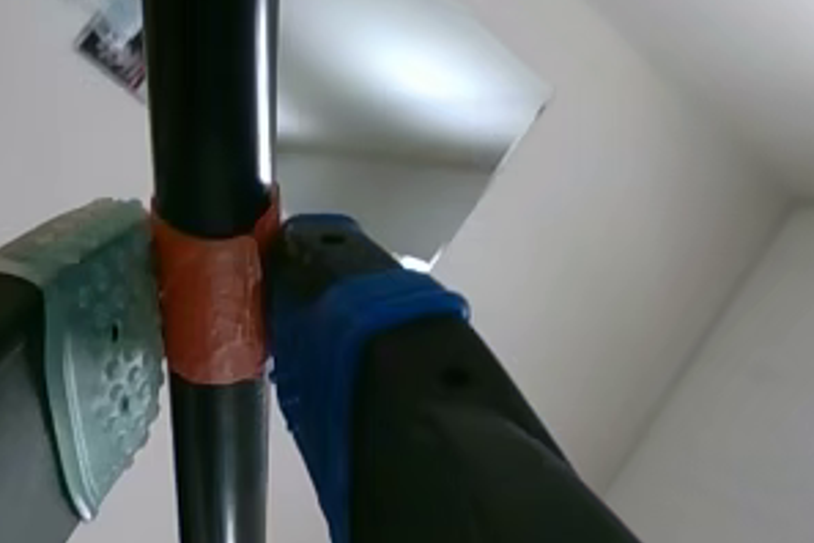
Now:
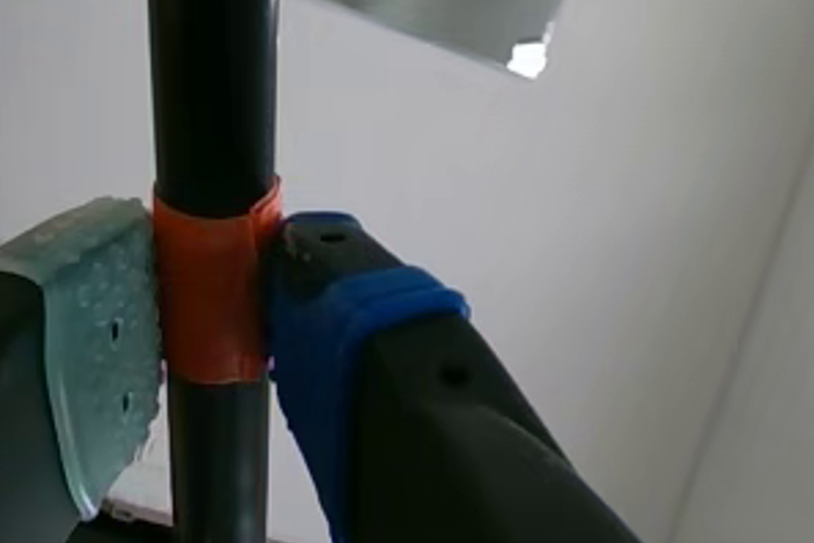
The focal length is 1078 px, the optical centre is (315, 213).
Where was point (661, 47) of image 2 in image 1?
[529, 310]
